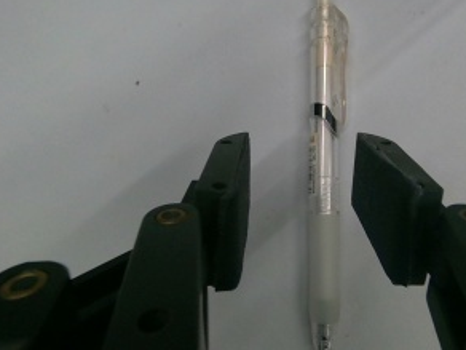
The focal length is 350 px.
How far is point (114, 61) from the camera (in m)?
0.145
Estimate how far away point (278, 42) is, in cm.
15.0
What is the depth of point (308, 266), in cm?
13.7
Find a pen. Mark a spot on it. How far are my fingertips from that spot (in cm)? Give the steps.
Where the fingertips would meet: pixel (310, 164), depth ≈ 11.2 cm
Pen: pixel (329, 23), depth ≈ 15.1 cm
Forward = object depth - fingertip depth = 15.1 - 11.2 = 3.9 cm
Right of the fingertips ≈ 1.2 cm
Down from the fingertips ≈ -6.1 cm
Total distance = √(forward² + right² + down²) = √(3.9² + 1.2² + (-6.1)²) = 7.3 cm
